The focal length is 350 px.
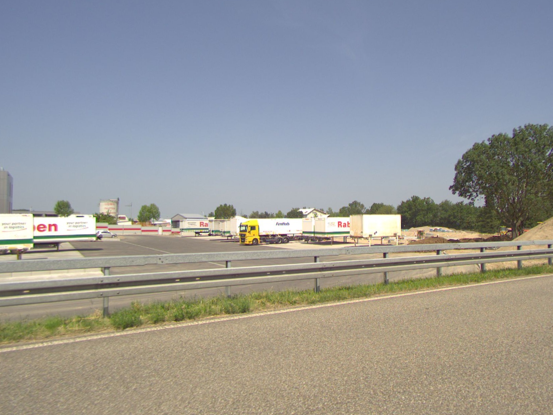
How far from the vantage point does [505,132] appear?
35528mm

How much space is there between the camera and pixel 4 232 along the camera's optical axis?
90.6ft

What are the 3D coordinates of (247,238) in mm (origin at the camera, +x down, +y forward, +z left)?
(4522, 53846, 4322)

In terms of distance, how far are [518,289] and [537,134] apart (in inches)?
1377

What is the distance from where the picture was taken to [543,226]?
27847 mm

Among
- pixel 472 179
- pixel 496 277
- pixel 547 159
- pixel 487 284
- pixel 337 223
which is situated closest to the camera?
pixel 487 284

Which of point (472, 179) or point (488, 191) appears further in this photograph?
point (472, 179)

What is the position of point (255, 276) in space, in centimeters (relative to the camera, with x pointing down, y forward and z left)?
(121, 639, 37)

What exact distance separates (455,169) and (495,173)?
548cm

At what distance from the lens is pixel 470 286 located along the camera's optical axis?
7.55m

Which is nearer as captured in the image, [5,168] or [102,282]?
[102,282]

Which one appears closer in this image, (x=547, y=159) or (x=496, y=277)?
(x=496, y=277)

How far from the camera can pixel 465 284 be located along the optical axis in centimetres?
784

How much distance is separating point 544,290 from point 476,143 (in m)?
35.3

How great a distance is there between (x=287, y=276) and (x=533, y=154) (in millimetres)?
35870

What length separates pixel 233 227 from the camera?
6165 centimetres

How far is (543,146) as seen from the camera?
3296 cm

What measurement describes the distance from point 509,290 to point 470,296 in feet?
3.83

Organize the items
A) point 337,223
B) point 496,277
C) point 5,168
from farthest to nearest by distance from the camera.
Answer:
point 5,168 → point 337,223 → point 496,277

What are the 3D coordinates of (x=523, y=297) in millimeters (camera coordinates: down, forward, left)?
(1641, 6494, -4665)

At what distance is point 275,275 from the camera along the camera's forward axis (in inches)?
259

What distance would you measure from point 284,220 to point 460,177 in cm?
3473

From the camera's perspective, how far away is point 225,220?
6355 cm
